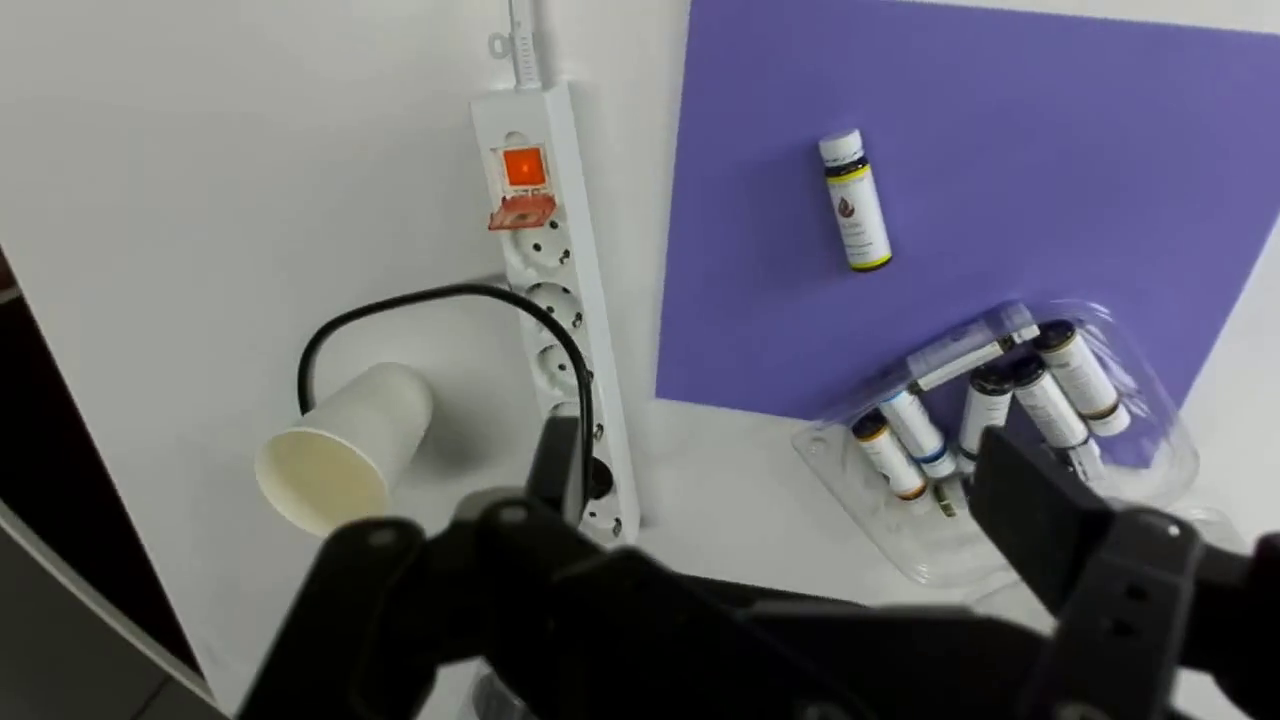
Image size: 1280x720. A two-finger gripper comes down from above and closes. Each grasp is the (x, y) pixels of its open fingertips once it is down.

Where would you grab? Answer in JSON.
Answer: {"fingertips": [[815, 210], [894, 185]]}

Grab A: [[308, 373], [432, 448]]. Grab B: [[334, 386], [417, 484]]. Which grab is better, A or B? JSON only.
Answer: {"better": "B", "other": "slips"}

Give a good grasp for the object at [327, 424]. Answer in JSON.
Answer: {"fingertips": [[294, 404], [406, 486]]}

